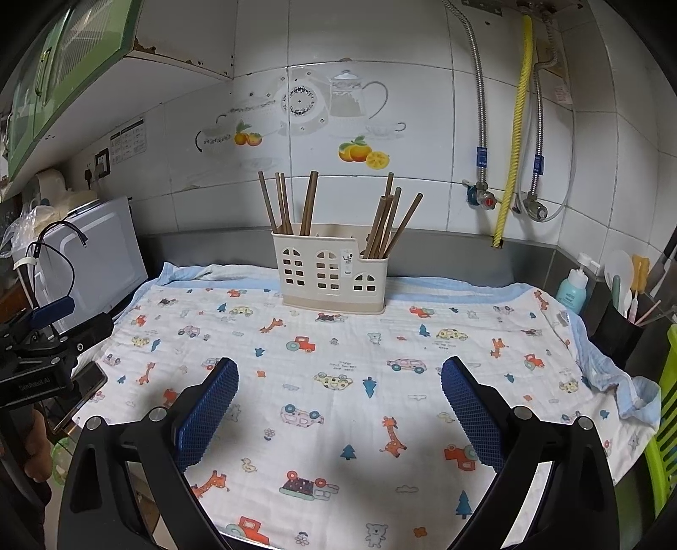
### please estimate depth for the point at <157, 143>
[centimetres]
46.9

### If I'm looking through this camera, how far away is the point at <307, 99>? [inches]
16.4

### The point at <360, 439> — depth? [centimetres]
25.7

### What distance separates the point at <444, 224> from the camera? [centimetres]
51.7

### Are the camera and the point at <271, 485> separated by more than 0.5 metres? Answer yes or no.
No

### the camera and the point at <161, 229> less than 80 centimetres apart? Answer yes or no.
Yes

